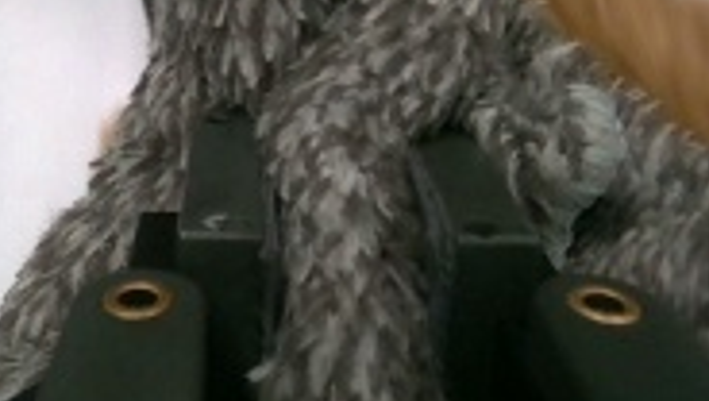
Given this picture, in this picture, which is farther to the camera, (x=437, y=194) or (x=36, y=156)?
(x=36, y=156)

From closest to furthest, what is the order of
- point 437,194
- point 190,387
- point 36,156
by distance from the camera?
point 190,387, point 437,194, point 36,156

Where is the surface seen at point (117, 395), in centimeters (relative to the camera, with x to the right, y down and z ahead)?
(-1.7, 1.4, 6.0)

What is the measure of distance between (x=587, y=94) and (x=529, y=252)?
32 millimetres

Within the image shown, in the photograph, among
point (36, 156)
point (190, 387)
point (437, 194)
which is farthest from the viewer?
point (36, 156)

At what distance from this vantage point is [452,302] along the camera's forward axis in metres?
0.08

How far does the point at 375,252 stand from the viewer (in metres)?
0.08

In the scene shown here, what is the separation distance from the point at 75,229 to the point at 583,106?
0.06 metres

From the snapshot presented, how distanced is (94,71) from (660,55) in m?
0.17

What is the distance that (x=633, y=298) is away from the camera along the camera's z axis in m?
0.08

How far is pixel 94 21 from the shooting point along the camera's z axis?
249 mm

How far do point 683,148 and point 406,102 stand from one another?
37 mm

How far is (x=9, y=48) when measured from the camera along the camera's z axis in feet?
0.79

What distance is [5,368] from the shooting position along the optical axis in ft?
0.27

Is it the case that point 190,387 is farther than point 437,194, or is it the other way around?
point 437,194

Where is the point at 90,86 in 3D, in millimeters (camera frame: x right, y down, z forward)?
(-79, -33, 239)

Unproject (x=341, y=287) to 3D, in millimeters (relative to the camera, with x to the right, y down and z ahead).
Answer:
(-2, 8, 80)

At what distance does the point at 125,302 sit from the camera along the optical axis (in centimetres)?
7.2

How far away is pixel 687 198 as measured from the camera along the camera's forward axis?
10.3 centimetres

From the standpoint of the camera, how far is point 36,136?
0.23 meters

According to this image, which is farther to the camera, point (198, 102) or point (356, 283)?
point (198, 102)
